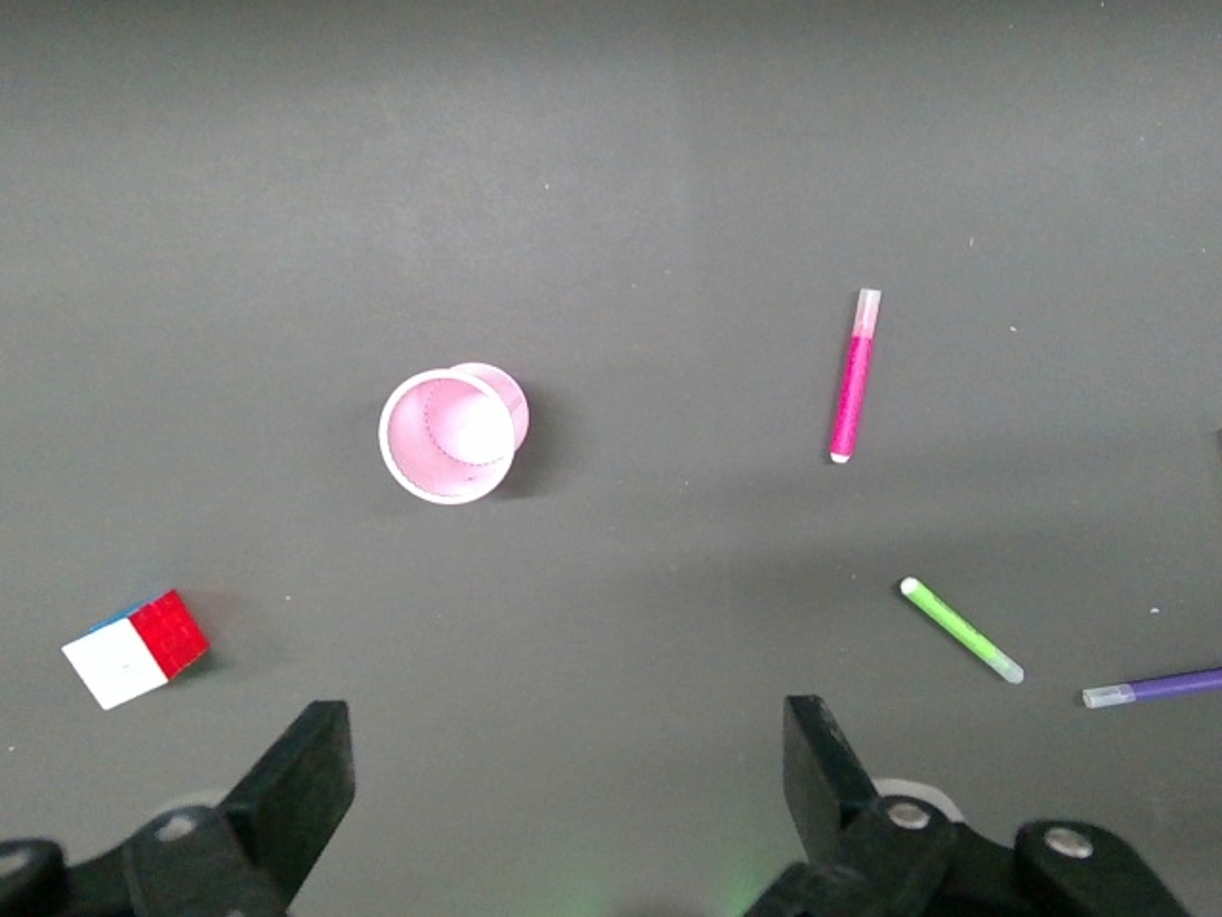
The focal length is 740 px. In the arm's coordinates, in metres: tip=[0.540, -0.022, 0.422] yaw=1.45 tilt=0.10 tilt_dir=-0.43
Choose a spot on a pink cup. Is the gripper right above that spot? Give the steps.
Pink cup: at (451, 430)
Going straight down, the gripper lands at: (621, 444)
Error right in the picture: about -0.132 m
Error up in the picture: about 0.015 m
Picture right, in the arm's axes = (cos(yaw), sin(yaw)) = (cos(1.45), sin(1.45)) = (0.121, 0.993)
Picture up, in the arm's axes = (-sin(yaw), cos(yaw)) = (-0.993, 0.121)
Move = error right * picture right + error up * picture up = -0.132 * (0.121, 0.993) + 0.015 * (-0.993, 0.121) = (-0.031, -0.129) m
New position = tip + move = (0.540, -0.022) + (-0.031, -0.129) = (0.509, -0.151) m
Distance to move = sqrt((-0.031)^2 + (-0.129)^2) = 0.133 m
Lined up (within 0.02 m)? 0.133 >= 0.02, so no
